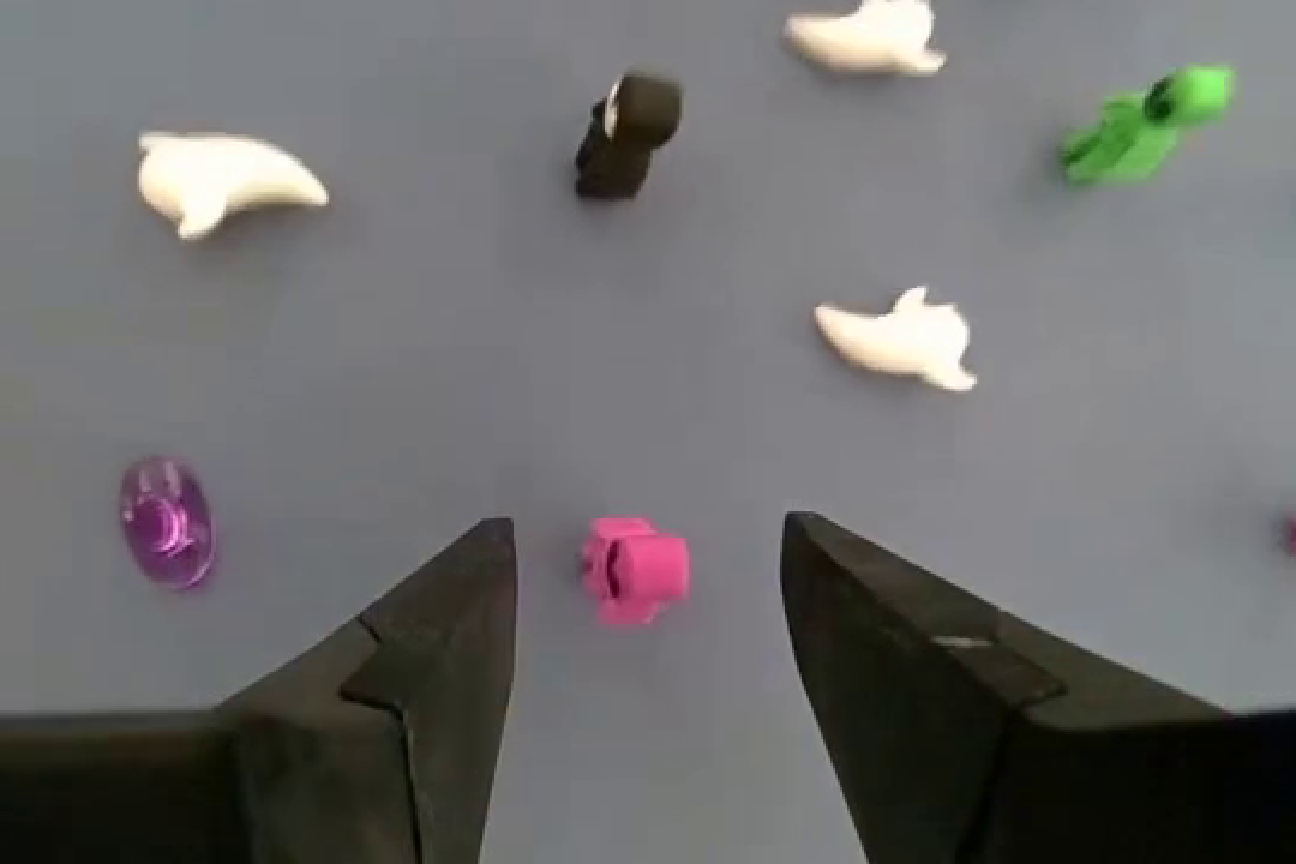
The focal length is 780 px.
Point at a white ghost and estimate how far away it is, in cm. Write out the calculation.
Pixel: (212, 176)
Edges: (140, 186), (322, 186)
Span in pixels = 322 - 140 = 182 px
Physical span: about 3.1 cm
Distance from the camera = focal length * physical span / span in pixels = 780 * 3.1 / 182 = 13.3 cm
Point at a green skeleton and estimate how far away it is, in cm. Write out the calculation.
Pixel: (1117, 152)
Edges: (1123, 94), (1171, 150)
Span in pixels = sqrt((1171 - 1123)^2 + (150 - 94)^2) = 74 px
Physical span: about 1.7 cm
Distance from the camera = focal length * physical span / span in pixels = 780 * 1.7 / 74 = 17.9 cm
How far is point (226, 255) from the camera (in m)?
0.148
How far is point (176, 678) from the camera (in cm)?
13.6
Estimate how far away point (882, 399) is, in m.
0.174
